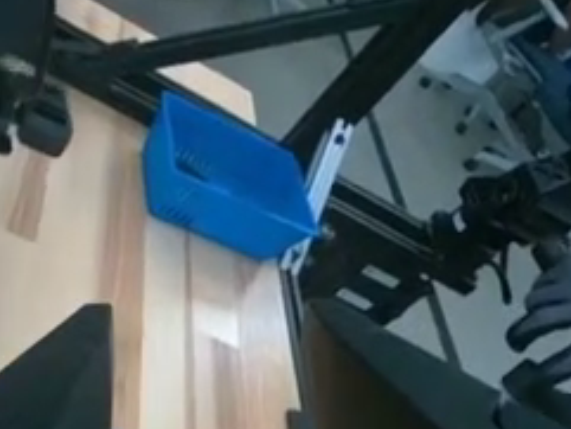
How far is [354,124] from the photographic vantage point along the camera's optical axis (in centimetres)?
77.3

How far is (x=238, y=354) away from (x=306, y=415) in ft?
0.223

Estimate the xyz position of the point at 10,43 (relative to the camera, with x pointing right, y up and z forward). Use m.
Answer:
(-0.115, 0.072, 0.306)

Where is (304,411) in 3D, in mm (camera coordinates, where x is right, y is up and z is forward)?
(12, -148, 592)

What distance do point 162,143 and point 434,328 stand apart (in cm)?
232.5

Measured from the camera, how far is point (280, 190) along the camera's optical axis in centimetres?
71.8

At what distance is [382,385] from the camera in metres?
0.082

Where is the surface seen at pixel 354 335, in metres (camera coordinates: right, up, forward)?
(0.008, -0.014, 0.095)

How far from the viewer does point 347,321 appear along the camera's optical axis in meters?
0.100

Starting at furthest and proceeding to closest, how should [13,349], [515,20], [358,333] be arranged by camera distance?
[515,20] → [13,349] → [358,333]

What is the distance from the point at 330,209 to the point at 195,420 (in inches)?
14.01

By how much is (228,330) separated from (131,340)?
0.101m

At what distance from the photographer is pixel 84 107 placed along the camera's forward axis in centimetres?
68.6

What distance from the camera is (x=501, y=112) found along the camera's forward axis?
185.39 inches

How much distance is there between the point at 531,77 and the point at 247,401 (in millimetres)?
4407

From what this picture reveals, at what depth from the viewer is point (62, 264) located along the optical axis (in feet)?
1.742

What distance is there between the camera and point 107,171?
64.0 cm

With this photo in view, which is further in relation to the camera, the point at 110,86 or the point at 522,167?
the point at 522,167

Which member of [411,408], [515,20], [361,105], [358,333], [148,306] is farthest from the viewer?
[515,20]

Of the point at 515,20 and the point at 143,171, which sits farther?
the point at 515,20

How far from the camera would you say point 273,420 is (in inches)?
22.45

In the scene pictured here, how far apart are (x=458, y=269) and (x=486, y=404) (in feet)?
2.811

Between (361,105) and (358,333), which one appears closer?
(358,333)
